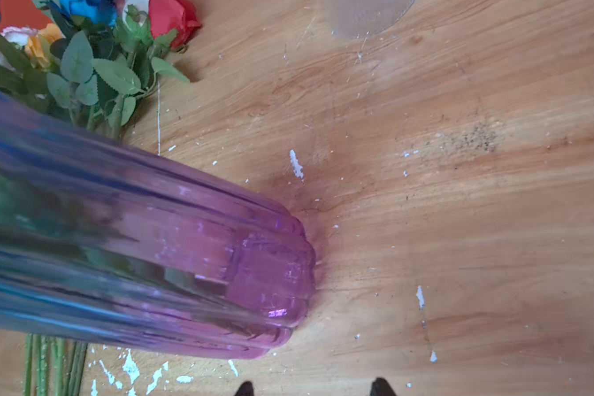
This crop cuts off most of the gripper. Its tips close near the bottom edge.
<question>What is the two-direction offset between the gripper axis and the vase at <221, 267>?
1) right by 4.3 centimetres; up by 0.6 centimetres
2) left by 4.3 centimetres; up by 0.6 centimetres</question>
<answer>2)</answer>
<question>Report the depth value at the vase at <221, 267>.
1) 14.3 centimetres
2) 26.6 centimetres</question>
<answer>1)</answer>
